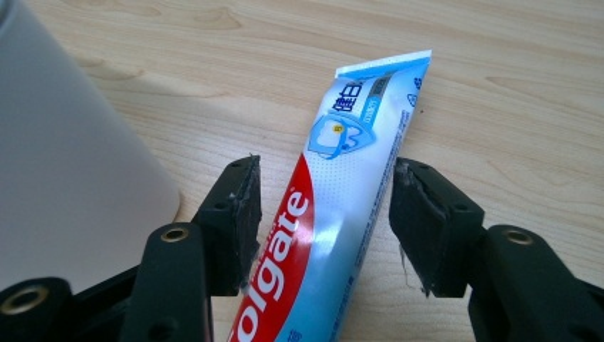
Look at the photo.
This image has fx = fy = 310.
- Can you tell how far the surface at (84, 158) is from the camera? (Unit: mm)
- 94 millimeters
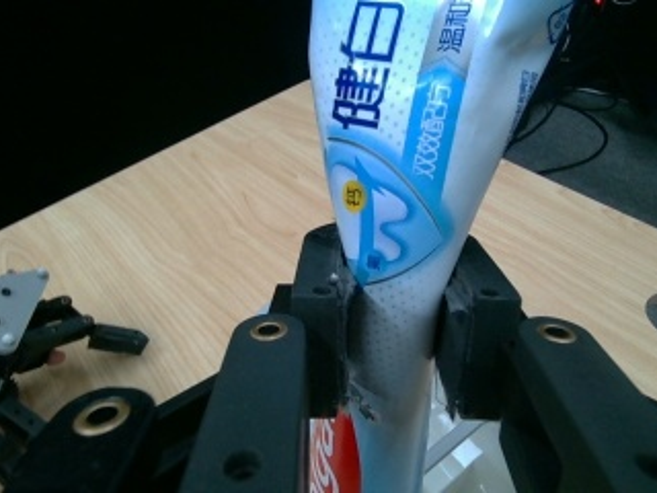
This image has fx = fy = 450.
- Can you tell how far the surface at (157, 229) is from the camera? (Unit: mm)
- 469 millimeters
